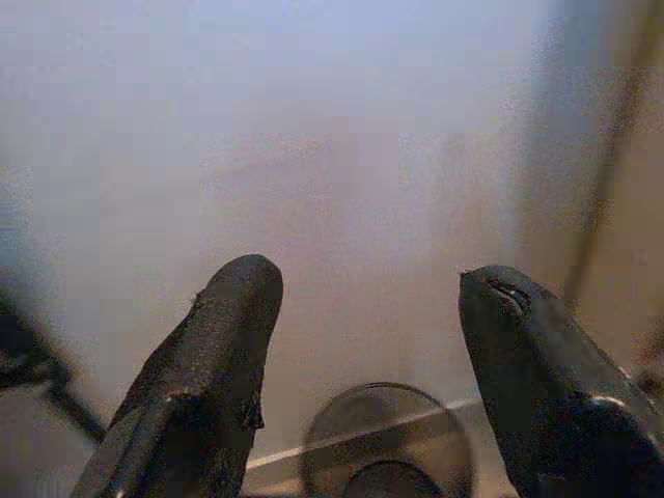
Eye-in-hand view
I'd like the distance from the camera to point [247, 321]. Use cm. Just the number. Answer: 7.4
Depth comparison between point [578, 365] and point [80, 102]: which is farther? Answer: point [80, 102]
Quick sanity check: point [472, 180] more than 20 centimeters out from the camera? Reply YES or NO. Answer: YES
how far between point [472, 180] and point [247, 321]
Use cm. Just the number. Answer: 45.7
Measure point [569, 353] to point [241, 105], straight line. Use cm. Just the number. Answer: 38.2
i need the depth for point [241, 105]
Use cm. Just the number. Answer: 39.4
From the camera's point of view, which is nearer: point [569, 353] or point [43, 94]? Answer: point [569, 353]
